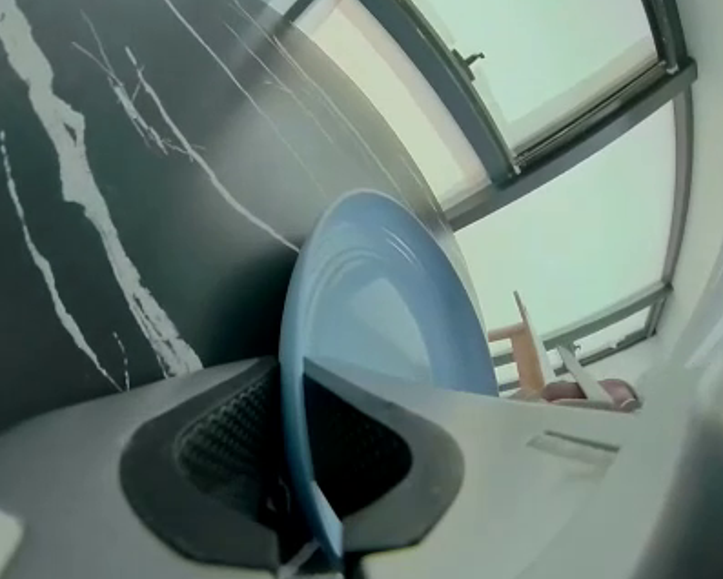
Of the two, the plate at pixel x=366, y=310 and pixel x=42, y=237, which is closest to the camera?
Pixel x=42, y=237
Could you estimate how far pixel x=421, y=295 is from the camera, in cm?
Approximately 24.1 cm
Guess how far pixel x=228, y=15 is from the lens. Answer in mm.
Approximately 183 mm
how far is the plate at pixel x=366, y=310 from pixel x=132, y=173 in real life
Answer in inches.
Approximately 5.9 in
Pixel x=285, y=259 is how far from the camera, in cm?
Approximately 14.3 cm
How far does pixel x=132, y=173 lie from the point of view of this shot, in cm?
Approximately 7.9 cm
